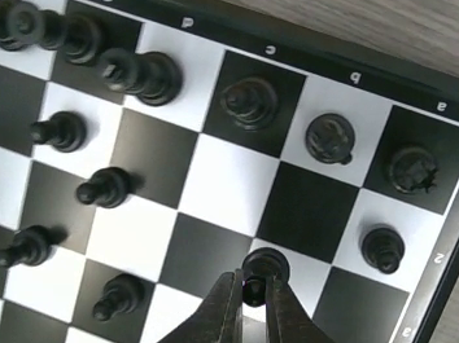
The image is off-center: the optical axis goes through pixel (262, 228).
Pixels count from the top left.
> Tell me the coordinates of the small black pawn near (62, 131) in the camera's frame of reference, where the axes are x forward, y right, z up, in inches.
[7.2, -2.8, 1.4]
